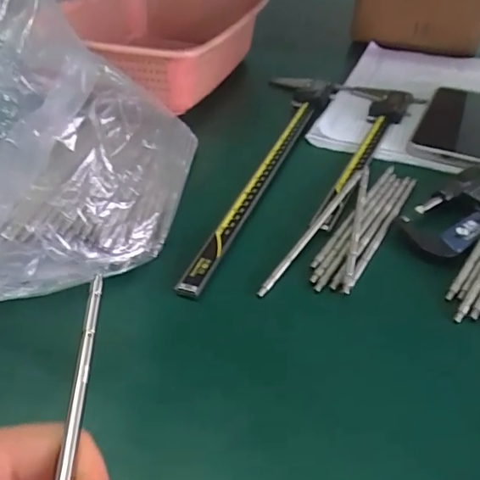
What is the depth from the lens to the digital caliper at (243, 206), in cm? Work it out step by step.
Opposite edges: (317, 80), (174, 290)
True span parallel to the image plane ≈ 23.0 cm
Span in pixels = sqrt((317 - 174)^2 + (290 - 80)^2) = 254 px
Focal length ≈ 490 px
Distance from the camera = focal length * true span / span in pixels = 490 * 23.0 / 254 = 44.4 cm
